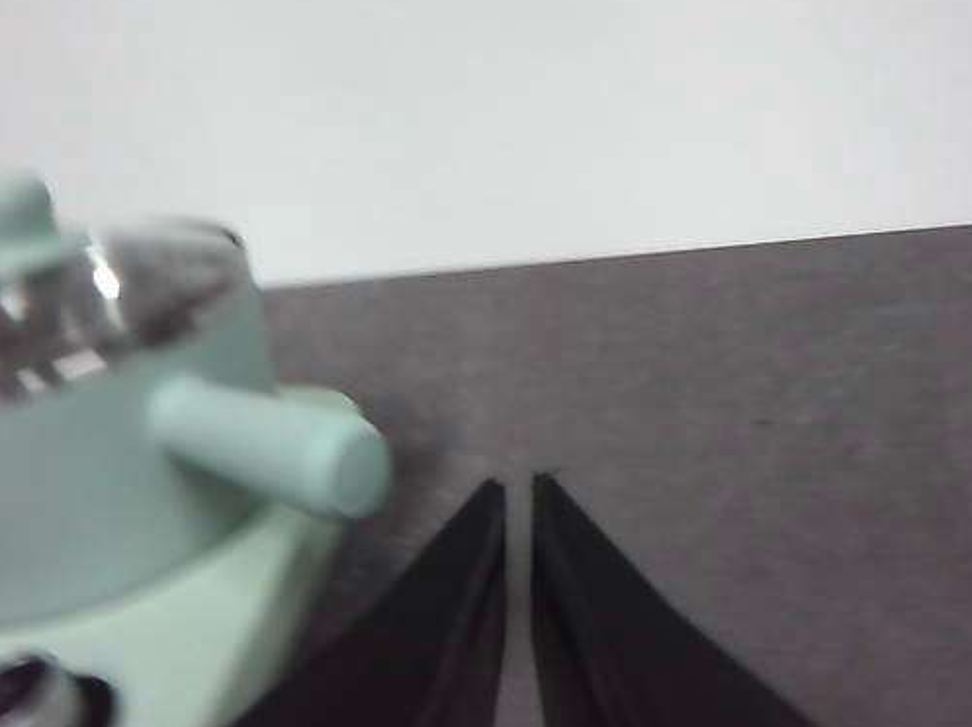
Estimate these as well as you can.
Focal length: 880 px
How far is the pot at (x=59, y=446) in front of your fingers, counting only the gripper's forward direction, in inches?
5.6 inches
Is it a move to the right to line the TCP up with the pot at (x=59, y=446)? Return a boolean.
false
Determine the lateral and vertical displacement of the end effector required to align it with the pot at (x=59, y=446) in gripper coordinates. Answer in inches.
left 5.7 inches, down 3.0 inches
